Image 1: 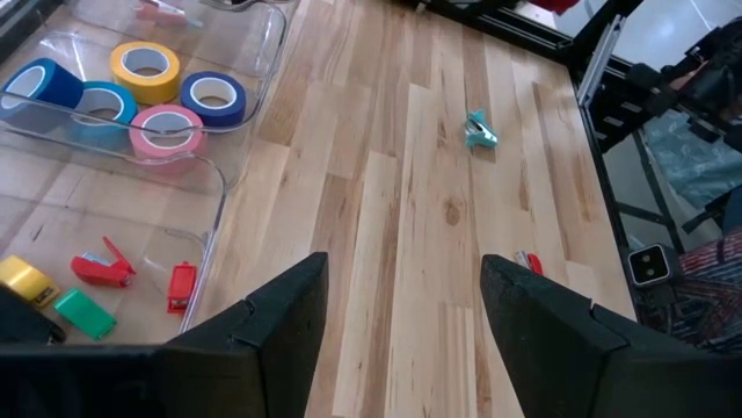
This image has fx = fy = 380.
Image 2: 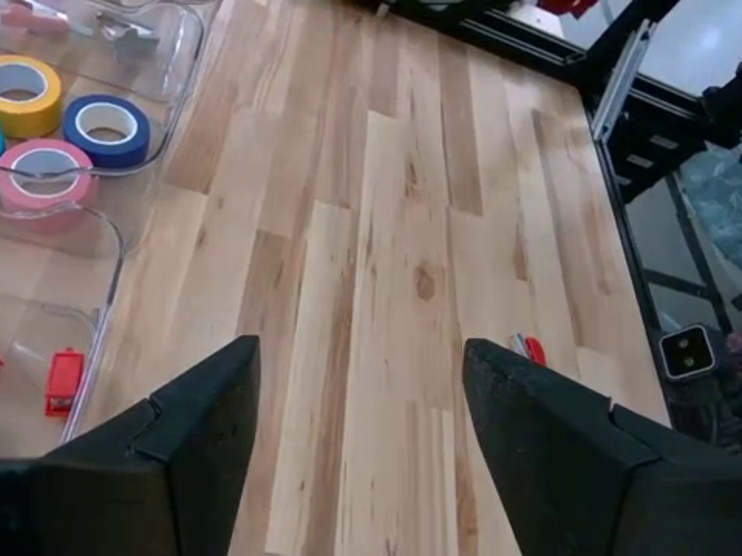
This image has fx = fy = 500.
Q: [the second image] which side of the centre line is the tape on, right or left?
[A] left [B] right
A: A
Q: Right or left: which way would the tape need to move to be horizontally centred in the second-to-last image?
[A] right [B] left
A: A
